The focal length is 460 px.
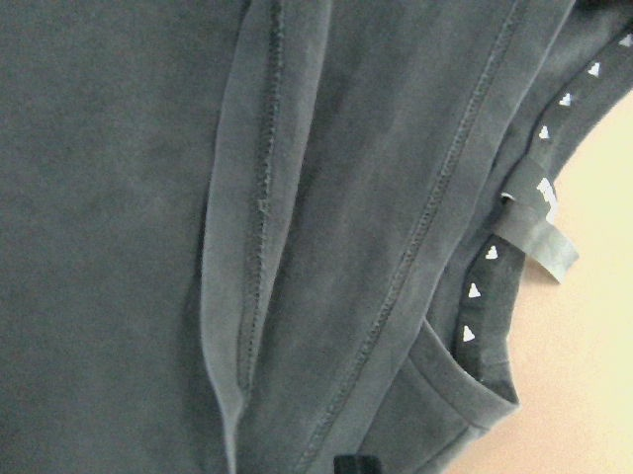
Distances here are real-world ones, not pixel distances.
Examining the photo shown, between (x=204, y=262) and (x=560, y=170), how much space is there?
159mm

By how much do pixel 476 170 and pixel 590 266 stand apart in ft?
0.25

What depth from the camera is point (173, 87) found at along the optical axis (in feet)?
0.56

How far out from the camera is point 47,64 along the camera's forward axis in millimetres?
163

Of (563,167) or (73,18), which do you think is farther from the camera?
(563,167)

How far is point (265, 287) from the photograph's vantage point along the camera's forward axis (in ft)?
0.60

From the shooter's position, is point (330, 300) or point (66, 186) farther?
point (330, 300)

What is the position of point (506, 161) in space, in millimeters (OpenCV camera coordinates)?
(82, -32, 198)

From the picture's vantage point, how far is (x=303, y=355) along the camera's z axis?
0.628ft

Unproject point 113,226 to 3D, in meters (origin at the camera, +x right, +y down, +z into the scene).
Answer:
(-0.076, -0.003, 0.170)

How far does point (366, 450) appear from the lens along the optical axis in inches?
7.81

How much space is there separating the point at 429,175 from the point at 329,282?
0.06 m

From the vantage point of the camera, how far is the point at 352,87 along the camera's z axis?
0.19 meters

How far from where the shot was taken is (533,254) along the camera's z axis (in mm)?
201

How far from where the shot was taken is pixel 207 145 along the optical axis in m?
0.17

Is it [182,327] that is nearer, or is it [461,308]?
[182,327]

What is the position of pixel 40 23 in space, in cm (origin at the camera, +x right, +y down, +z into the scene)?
(-9.8, -7.5, 16.1)

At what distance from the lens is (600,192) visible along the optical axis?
0.21m

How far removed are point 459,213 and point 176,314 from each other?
0.12 meters

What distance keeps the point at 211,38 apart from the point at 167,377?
13.3cm

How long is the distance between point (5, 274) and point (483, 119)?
19.5cm
